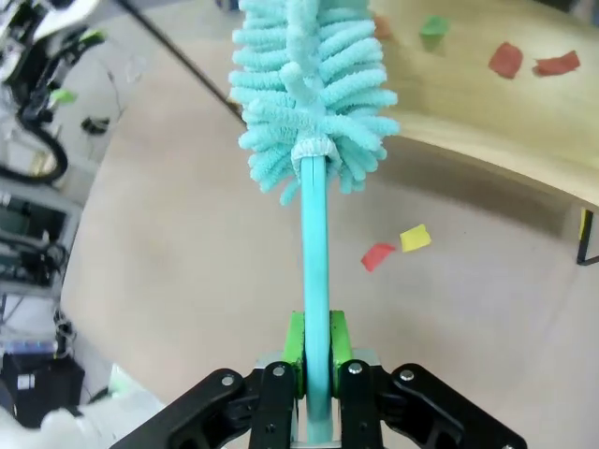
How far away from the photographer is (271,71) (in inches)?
5.09

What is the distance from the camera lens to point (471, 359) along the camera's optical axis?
1.025 feet

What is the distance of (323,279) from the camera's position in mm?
119

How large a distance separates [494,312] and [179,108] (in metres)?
0.591

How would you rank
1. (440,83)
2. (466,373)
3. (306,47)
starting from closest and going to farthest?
(306,47)
(440,83)
(466,373)

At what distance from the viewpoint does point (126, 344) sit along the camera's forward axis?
0.541 metres

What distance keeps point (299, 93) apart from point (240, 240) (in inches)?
14.21

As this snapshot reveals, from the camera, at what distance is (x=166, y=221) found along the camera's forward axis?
1.778ft

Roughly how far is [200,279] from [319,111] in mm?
405

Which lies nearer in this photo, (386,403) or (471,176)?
(386,403)

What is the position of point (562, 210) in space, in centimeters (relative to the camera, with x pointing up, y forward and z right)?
(2.5, 29.1, 30.1)

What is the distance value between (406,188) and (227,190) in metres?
0.253

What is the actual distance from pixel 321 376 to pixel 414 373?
33 millimetres

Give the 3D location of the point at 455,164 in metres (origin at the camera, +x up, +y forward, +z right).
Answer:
(0.081, 0.360, 0.192)

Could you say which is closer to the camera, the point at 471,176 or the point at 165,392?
the point at 471,176

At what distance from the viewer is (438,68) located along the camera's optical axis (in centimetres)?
23.3

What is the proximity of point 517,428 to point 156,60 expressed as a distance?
2.936 ft

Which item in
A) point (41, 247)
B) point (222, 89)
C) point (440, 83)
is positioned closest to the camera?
point (440, 83)

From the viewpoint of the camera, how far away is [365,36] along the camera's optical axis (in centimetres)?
12.2

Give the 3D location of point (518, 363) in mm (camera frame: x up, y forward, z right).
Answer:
(-137, 287, 243)

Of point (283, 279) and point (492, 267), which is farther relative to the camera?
point (283, 279)

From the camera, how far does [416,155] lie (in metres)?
0.382

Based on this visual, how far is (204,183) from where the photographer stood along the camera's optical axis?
51.6 centimetres
